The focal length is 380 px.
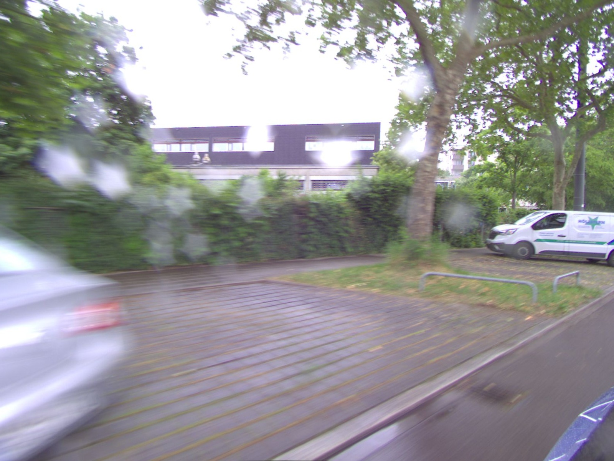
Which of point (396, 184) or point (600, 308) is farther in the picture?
point (396, 184)

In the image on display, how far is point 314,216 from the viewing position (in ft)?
38.8

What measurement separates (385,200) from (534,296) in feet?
24.1

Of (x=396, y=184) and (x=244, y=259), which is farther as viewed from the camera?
(x=396, y=184)

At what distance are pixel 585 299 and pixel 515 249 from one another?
7737mm

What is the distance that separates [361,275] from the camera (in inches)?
336

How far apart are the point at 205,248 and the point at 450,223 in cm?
1243

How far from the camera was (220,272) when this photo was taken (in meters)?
8.25

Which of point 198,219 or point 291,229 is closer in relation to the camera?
point 198,219

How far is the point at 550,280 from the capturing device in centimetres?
989

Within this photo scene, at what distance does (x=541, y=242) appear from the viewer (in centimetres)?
1480

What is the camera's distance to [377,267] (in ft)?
29.8

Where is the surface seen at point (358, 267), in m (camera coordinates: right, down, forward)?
(1.24, 0.86, 9.35)

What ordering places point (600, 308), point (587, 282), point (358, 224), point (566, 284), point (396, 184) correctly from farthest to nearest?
point (396, 184) → point (358, 224) → point (587, 282) → point (566, 284) → point (600, 308)

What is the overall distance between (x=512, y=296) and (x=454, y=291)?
986 millimetres

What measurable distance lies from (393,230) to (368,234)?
52.2 inches

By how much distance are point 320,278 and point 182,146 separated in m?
47.6

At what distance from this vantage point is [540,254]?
16.6 m

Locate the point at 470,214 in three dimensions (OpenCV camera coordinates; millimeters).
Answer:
(8011, -734, 19226)

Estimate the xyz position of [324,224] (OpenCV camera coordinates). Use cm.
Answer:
(54, -18, 1216)

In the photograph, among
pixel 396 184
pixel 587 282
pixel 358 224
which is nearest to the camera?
pixel 587 282

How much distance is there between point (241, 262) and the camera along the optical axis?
9.79 meters

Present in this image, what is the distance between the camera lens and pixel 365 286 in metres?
7.64
